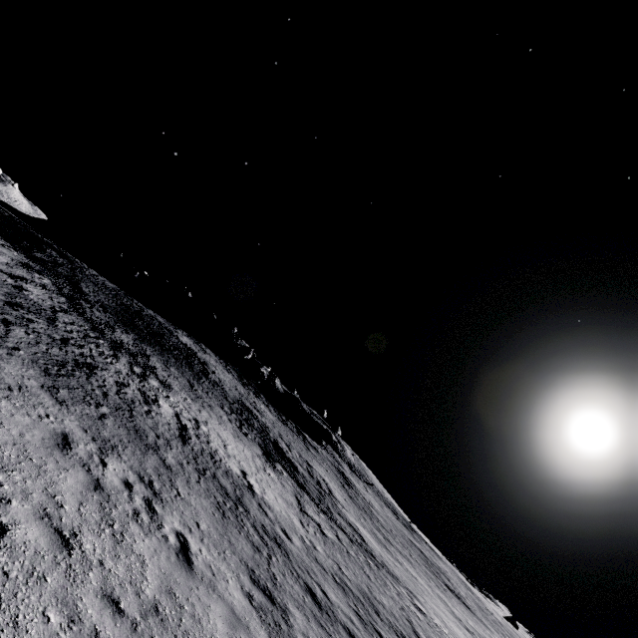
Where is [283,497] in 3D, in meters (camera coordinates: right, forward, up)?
(-2.18, 19.69, -11.04)

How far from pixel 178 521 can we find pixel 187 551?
46.3 inches

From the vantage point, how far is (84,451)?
8125mm

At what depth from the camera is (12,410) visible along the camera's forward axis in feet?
24.2

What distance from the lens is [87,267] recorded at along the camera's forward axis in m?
41.8

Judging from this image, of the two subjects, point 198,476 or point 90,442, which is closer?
point 90,442

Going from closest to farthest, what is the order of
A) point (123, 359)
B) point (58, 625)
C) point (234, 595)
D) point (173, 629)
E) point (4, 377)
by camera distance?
point (58, 625) < point (173, 629) < point (234, 595) < point (4, 377) < point (123, 359)

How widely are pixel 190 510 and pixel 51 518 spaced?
493 centimetres

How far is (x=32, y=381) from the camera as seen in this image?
949cm

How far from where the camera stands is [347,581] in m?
14.8

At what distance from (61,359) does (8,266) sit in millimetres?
12683

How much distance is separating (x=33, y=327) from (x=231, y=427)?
15.8 meters

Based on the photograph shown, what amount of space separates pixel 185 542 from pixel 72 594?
12.5ft

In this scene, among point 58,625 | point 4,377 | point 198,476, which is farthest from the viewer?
point 198,476

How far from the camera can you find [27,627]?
3666 millimetres

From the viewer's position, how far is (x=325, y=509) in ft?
84.6

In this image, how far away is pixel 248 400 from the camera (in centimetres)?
4212

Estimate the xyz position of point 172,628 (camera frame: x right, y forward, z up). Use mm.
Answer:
(-2382, 5203, -5049)

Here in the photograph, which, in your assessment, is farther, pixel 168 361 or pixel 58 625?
pixel 168 361

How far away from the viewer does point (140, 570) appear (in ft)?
19.1

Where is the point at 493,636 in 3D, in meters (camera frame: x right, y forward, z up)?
(19.90, 36.28, -36.11)

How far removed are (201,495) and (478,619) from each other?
1828 inches

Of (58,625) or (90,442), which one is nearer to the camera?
(58,625)
